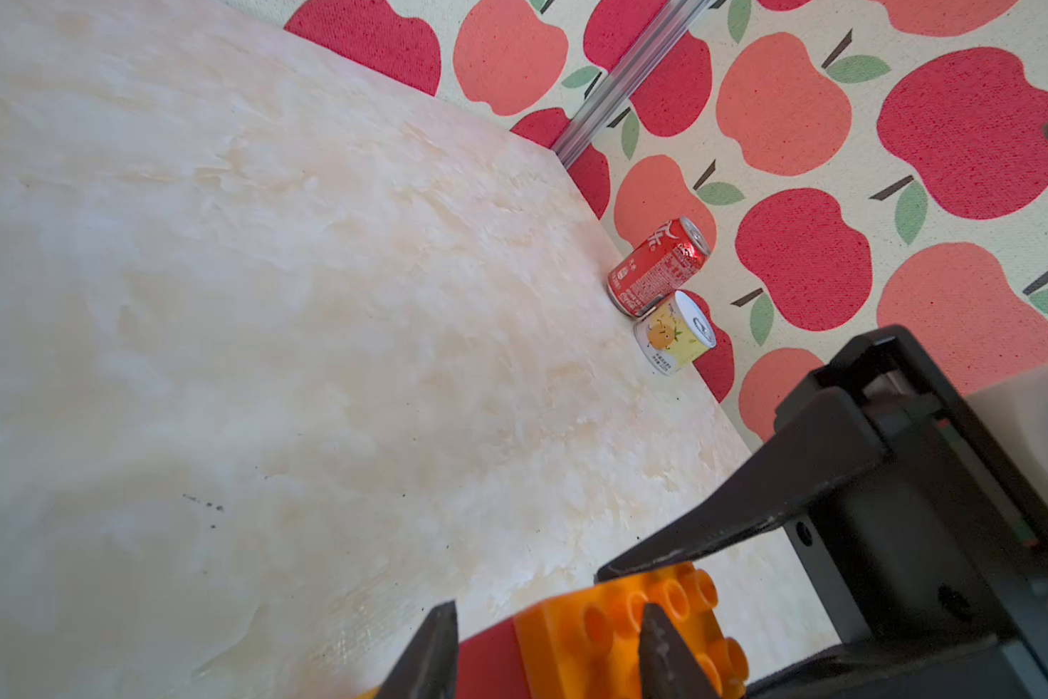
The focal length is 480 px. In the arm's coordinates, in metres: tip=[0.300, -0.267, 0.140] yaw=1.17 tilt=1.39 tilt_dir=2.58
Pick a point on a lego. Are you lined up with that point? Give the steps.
Lego: pixel (577, 633)
Going straight down, the gripper lands at: (547, 623)
Offset right in the picture ~ 0.004 m
Offset up in the picture ~ -0.002 m
Picture right, in the arm's axes = (cos(yaw), sin(yaw)) = (cos(1.17), sin(1.17)) = (0.390, 0.921)
Picture up, in the arm's axes = (-sin(yaw), cos(yaw)) = (-0.921, 0.390)
Move = offset right * picture right + offset up * picture up = 0.004 * (0.390, 0.921) + (-0.002) * (-0.921, 0.390) = (0.003, 0.003) m
Target = tip + move = (0.300, -0.267) + (0.003, 0.003) = (0.303, -0.264) m
Length of the move = sqrt(0.003**2 + 0.003**2) = 0.004 m
Lined up (within 0.02 m)? 0.004 < 0.02, so yes
